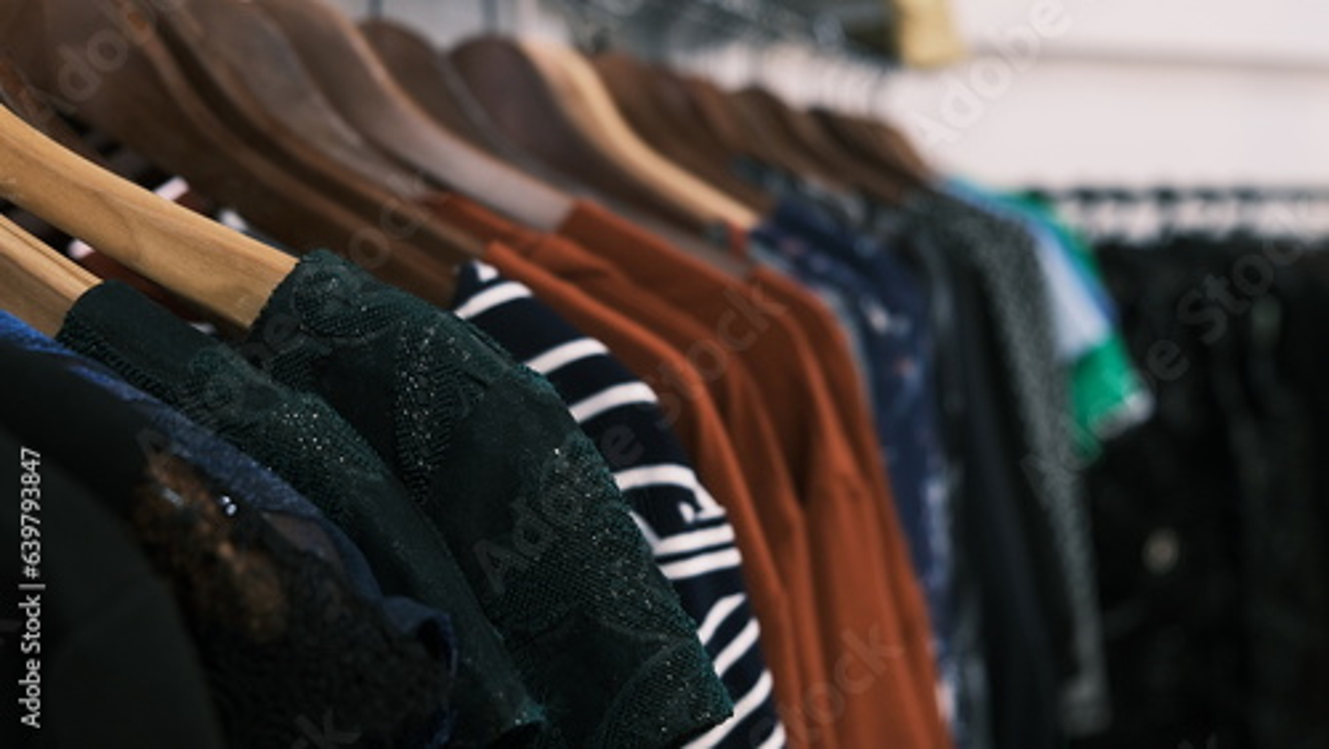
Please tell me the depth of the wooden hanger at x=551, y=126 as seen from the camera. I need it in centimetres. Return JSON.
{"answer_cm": 139.7}
